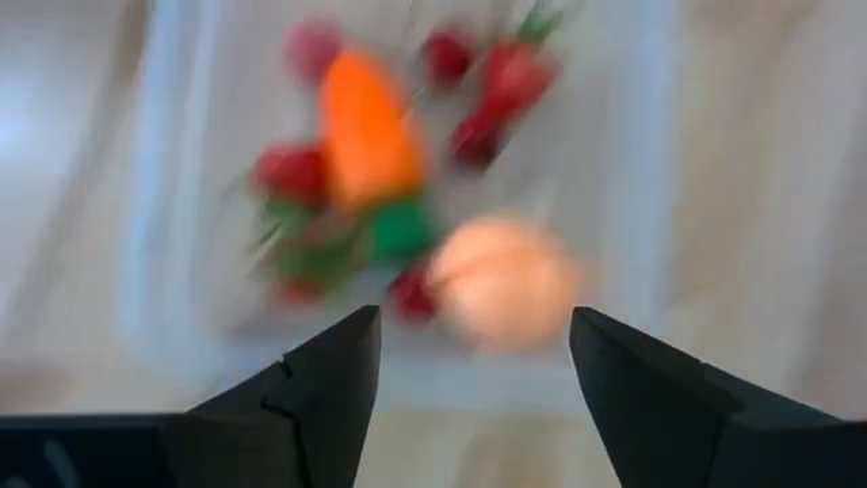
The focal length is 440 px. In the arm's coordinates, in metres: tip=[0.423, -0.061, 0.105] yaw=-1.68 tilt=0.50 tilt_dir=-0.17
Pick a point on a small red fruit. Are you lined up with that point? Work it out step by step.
Small red fruit: at (290, 164)
Spot straight below the gripper: (460, 322)
Error right in the picture ≈ -0.068 m
Error up in the picture ≈ 0.063 m
Picture right, in the arm's axes = (cos(yaw), sin(yaw)) = (cos(-1.68), sin(-1.68)) = (-0.109, -0.994)
Picture up, in the arm's axes = (-sin(yaw), cos(yaw)) = (0.994, -0.109)
Move = error right · picture right + error up · picture up = -0.068 · (-0.109, -0.994) + 0.063 · (0.994, -0.109) = (0.070, 0.061) m
Target = tip + move = (0.423, -0.061) + (0.070, 0.061) = (0.493, 0.000) m
Distance to move = √(0.070² + 0.061²) = 0.093 m
Lined up (within 0.02 m)? 0.093 ≥ 0.02, so no
